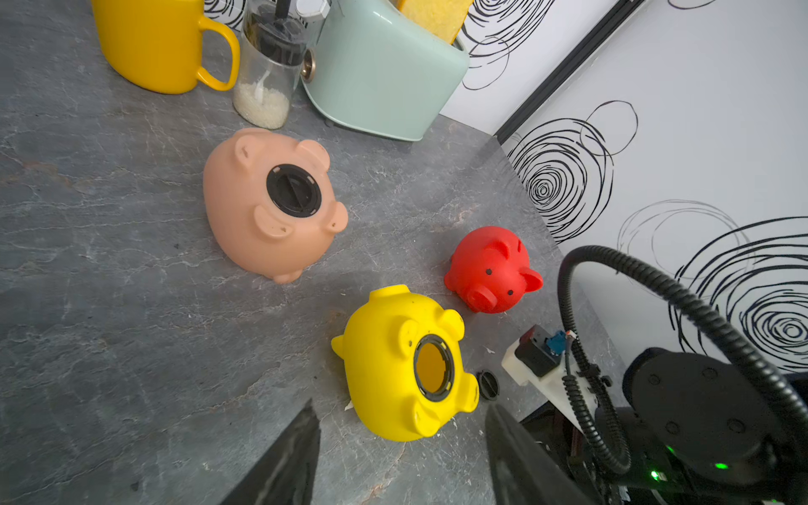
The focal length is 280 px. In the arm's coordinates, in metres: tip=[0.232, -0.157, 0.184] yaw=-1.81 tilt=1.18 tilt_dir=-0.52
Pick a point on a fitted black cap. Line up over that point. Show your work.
Fitted black cap: pixel (293, 191)
Spot straight below the gripper: (271, 447)
Offset right in the picture ~ -0.043 m (measured parallel to the ground, though from here the point appears right of the landing spot)
Offset up in the picture ~ 0.156 m
Picture right, in the arm's axes = (cos(yaw), sin(yaw)) = (cos(-1.81), sin(-1.81)) = (-0.237, -0.972)
Picture up, in the arm's axes = (-sin(yaw), cos(yaw)) = (0.972, -0.237)
Move = offset right * picture right + offset up * picture up = -0.043 * (-0.237, -0.972) + 0.156 * (0.972, -0.237) = (0.162, 0.005) m
New position = tip + move = (0.232, -0.157) + (0.162, 0.005) = (0.394, -0.152) m
Distance to move = sqrt(0.162**2 + 0.005**2) = 0.162 m
Lined up before moving (within 0.02 m)? 0.162 >= 0.02, so no
